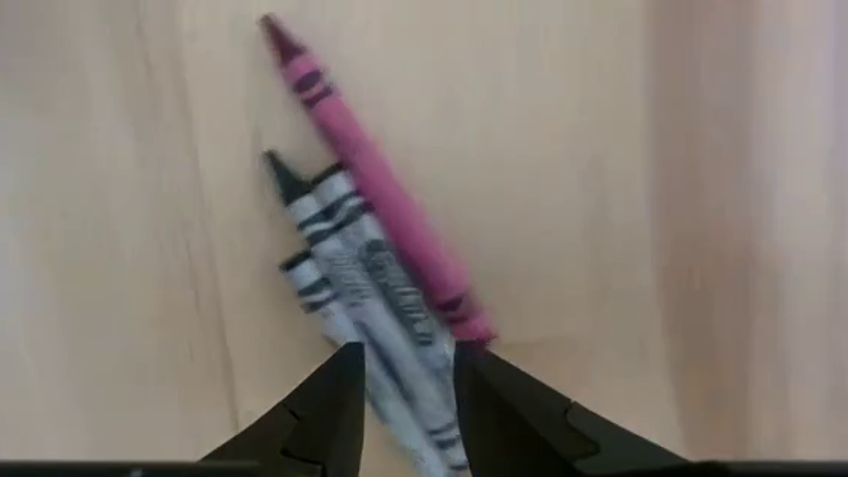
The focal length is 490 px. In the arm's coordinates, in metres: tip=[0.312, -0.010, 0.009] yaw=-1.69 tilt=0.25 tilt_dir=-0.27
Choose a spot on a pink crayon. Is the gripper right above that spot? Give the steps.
Pink crayon: pixel (429, 261)
Where the gripper would land: (412, 349)
Error right in the picture ≈ 0.004 m
Error up in the picture ≈ 0.021 m
Picture right, in the arm's axes = (cos(yaw), sin(yaw)) = (cos(-1.69), sin(-1.69)) = (-0.119, -0.993)
Picture up, in the arm's axes = (-sin(yaw), cos(yaw)) = (0.993, -0.119)
Move = error right × picture right + error up × picture up = 0.004 × (-0.119, -0.993) + 0.021 × (0.993, -0.119) = (0.020, -0.006) m
New position = tip + move = (0.312, -0.010) + (0.020, -0.006) = (0.332, -0.016) m
Length of the move = √(0.020² + (-0.006)²) = 0.021 m
Lined up (within 0.02 m)? 0.021 ≥ 0.02, so no
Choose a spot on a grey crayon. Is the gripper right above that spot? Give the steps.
Grey crayon: pixel (352, 218)
Where the gripper would land: (412, 349)
Error right in the picture ≈ -0.015 m
Error up in the picture ≈ 0.031 m
Picture right, in the arm's axes = (cos(yaw), sin(yaw)) = (cos(-1.69), sin(-1.69)) = (-0.119, -0.993)
Picture up, in the arm's axes = (-sin(yaw), cos(yaw)) = (0.993, -0.119)
Move = error right × picture right + error up × picture up = -0.015 × (-0.119, -0.993) + 0.031 × (0.993, -0.119) = (0.033, 0.011) m
New position = tip + move = (0.312, -0.010) + (0.033, 0.011) = (0.345, 0.001) m
Length of the move = √(0.033² + 0.011²) = 0.035 m
Lined up (within 0.02 m)? 0.035 ≥ 0.02, so no
